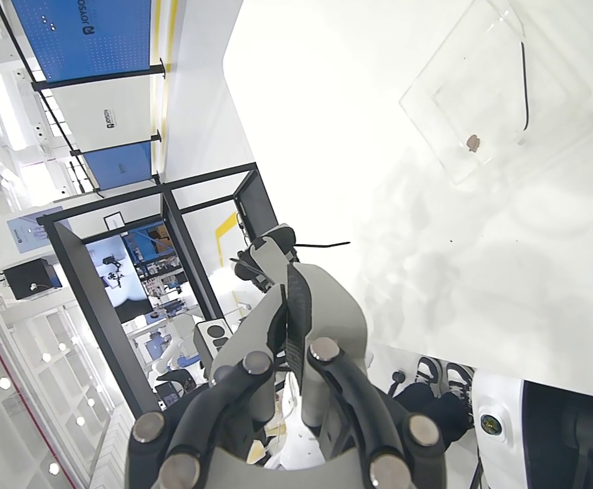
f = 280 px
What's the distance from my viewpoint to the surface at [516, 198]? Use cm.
~24.0cm

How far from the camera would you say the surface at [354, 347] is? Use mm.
~88mm

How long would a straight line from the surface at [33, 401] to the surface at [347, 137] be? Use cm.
~509.7cm

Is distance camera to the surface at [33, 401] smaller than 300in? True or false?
true

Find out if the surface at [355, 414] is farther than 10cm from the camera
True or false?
false

